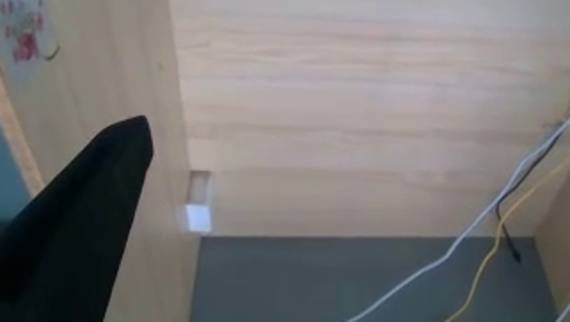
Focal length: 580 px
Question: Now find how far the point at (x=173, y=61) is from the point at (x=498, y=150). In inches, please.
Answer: Approximately 23.7 in

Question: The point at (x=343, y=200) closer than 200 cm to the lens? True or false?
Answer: True

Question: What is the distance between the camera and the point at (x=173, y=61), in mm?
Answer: Approximately 889 mm

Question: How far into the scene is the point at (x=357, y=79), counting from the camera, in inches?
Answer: Approximately 37.6 in

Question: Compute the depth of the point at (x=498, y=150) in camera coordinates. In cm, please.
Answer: Approximately 108.2 cm

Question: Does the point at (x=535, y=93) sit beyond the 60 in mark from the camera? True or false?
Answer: False

